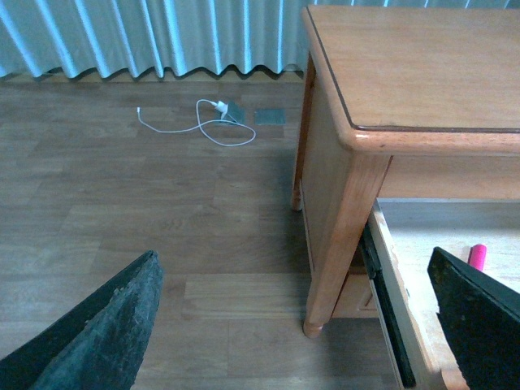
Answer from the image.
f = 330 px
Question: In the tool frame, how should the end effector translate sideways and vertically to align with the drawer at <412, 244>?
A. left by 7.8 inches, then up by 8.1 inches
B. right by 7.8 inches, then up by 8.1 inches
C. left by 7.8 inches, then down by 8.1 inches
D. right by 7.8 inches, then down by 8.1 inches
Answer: D

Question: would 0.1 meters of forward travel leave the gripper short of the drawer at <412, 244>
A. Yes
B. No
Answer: A

